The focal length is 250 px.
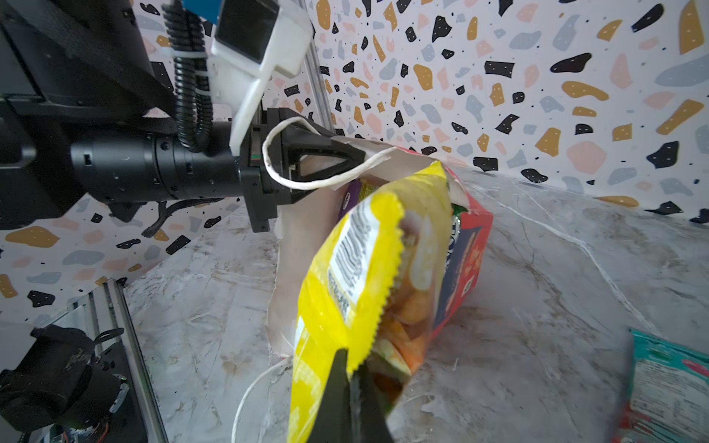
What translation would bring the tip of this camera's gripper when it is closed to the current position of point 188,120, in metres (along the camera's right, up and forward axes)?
(-0.101, 0.109, 0.059)

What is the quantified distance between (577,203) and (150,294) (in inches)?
33.88

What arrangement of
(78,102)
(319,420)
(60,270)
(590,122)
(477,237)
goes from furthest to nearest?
1. (60,270)
2. (590,122)
3. (477,237)
4. (78,102)
5. (319,420)

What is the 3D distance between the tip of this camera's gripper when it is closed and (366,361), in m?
0.019

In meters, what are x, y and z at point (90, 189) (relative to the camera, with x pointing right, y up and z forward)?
(-0.180, 0.020, 0.172)

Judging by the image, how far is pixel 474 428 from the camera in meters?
0.274

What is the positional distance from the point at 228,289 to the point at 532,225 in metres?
0.581

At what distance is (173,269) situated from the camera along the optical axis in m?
0.565

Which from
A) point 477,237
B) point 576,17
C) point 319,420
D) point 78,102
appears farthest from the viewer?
point 576,17

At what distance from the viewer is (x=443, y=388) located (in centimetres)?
30.4

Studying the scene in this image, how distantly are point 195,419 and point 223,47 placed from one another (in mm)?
422

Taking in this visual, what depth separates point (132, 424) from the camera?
0.345 meters

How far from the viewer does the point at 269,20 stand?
13.1 cm

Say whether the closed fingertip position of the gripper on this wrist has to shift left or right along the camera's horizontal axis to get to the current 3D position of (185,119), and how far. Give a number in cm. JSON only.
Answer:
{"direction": "left", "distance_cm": 10.1}

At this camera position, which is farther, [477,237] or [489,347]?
[489,347]

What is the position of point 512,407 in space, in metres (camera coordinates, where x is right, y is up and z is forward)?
(0.185, -0.197, 0.280)

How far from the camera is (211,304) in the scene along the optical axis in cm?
47.3

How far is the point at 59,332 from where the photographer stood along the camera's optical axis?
30.9 cm

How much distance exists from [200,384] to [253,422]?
111 millimetres

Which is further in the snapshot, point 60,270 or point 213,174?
point 60,270

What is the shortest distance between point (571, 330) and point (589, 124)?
333mm

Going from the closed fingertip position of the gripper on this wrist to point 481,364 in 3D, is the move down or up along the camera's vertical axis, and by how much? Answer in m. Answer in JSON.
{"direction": "down", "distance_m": 0.120}

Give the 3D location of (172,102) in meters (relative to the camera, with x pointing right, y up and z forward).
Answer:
(-0.115, 0.071, 0.161)

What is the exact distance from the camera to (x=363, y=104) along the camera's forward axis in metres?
0.744

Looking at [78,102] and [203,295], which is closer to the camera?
[78,102]

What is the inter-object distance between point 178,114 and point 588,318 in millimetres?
486

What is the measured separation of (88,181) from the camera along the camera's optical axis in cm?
16.8
